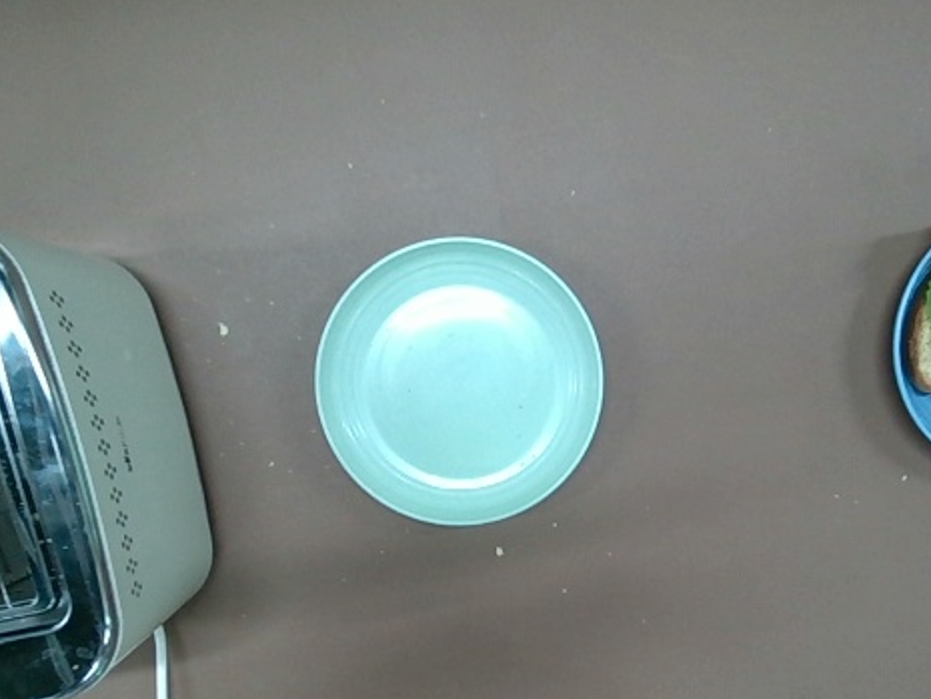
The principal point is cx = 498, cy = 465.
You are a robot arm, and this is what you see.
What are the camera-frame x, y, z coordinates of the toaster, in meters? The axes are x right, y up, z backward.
-0.231, 0.047, -0.367
